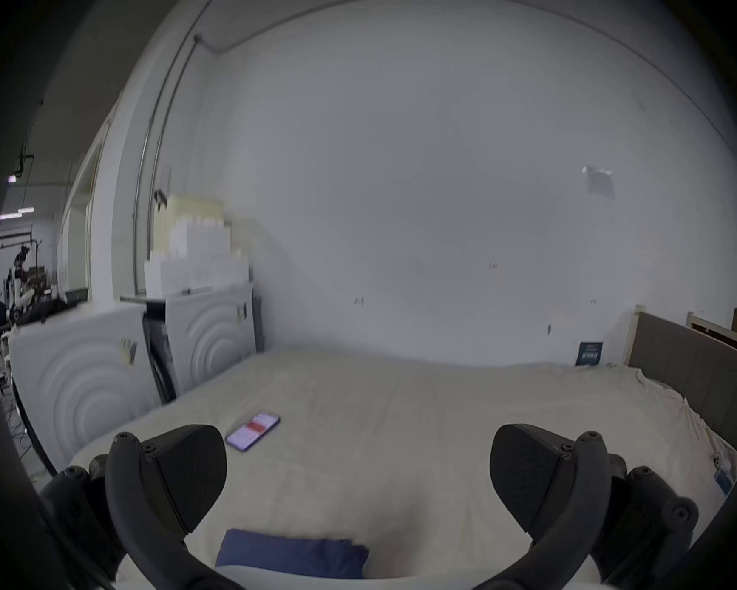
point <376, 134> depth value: 107.2 centimetres
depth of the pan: no pan in this image
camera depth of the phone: 51.6 centimetres
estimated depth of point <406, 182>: 107.9 centimetres
